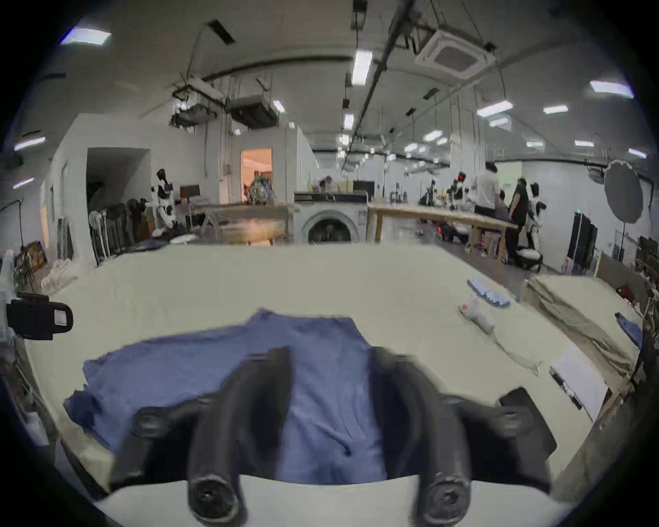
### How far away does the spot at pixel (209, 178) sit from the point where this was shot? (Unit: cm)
roughly 510 cm

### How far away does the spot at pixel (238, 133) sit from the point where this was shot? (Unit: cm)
roughly 530 cm

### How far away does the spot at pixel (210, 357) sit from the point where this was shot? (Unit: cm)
roughly 30 cm

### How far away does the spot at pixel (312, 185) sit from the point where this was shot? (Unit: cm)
roughly 710 cm

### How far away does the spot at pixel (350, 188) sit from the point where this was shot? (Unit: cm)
roughly 766 cm

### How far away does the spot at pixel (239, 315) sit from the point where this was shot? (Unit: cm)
roughly 44 cm

